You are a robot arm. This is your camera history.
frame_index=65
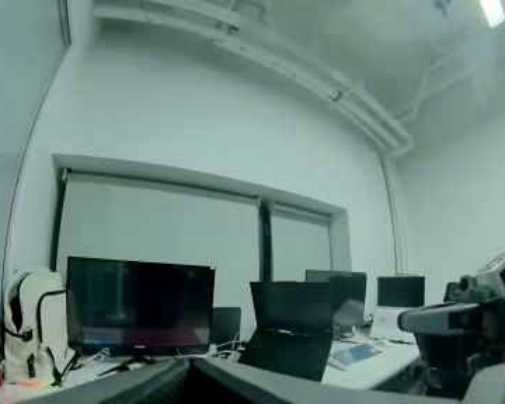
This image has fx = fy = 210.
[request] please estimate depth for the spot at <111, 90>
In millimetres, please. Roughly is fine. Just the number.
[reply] 1147
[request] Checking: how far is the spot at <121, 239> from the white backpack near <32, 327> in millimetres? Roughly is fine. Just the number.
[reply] 702
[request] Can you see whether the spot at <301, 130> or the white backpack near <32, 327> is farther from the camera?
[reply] spot at <301, 130>
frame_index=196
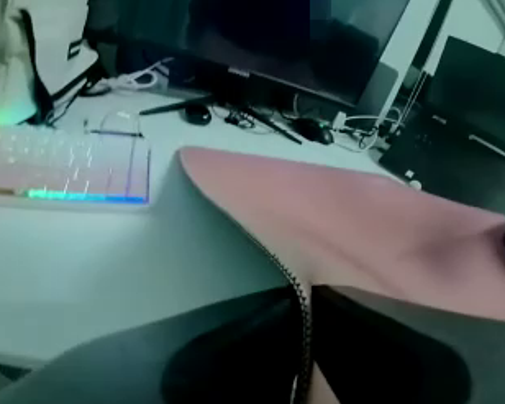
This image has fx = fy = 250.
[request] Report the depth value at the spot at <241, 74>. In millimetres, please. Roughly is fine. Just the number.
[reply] 466
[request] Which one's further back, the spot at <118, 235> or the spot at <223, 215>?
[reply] spot at <223, 215>
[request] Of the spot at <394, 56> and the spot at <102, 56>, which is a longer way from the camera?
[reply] spot at <394, 56>
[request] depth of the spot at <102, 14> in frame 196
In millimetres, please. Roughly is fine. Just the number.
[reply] 337
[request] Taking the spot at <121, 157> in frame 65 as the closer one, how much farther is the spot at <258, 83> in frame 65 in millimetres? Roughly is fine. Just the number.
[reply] 913
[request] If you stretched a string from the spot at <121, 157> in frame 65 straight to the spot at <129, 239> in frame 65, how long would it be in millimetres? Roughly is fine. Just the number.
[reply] 461
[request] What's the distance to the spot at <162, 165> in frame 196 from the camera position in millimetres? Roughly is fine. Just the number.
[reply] 329
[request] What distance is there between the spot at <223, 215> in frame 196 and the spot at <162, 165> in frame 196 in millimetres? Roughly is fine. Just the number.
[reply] 118
